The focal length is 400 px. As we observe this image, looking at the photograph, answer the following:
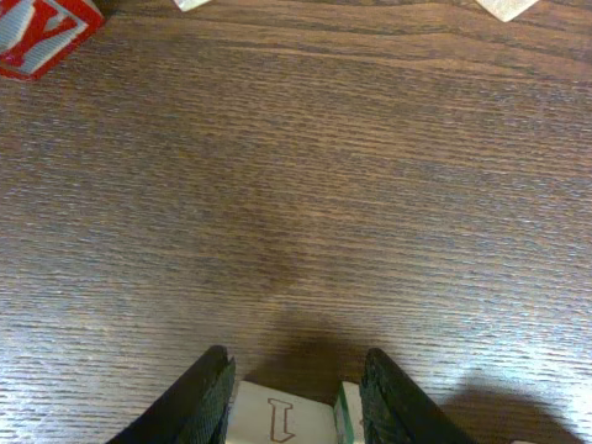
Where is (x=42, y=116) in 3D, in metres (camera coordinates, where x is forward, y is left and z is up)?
(0.121, 0.077, 0.032)

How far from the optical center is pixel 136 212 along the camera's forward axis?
0.124 metres

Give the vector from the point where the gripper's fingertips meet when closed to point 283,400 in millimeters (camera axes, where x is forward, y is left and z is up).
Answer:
(30, 3, -21)

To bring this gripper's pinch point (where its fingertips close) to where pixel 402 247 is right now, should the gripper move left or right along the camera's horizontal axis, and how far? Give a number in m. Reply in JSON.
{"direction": "right", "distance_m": 0.034}

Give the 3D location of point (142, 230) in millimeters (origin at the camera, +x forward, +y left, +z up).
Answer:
(124, 48, -3)

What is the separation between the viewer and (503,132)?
120mm

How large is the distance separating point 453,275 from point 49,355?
0.433 ft

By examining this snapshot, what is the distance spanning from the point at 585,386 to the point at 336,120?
117 millimetres

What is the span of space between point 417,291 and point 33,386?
129 millimetres

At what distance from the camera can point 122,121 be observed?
121mm

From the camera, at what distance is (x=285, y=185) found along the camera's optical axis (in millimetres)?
122

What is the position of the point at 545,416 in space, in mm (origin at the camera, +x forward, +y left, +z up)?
(130, -81, -63)

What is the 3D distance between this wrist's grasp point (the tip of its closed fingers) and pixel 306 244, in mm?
40

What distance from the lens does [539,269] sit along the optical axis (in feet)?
0.408

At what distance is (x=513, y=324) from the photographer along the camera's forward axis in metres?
0.126

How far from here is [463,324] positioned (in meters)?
0.127

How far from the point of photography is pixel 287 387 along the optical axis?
0.129m

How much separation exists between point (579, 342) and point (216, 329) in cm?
11.6

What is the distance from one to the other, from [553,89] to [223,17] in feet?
0.328

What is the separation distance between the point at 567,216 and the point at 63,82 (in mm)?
159

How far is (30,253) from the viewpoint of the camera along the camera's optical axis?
0.411 ft

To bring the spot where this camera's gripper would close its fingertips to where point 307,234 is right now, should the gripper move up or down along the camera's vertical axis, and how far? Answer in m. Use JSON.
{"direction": "up", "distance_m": 0.030}
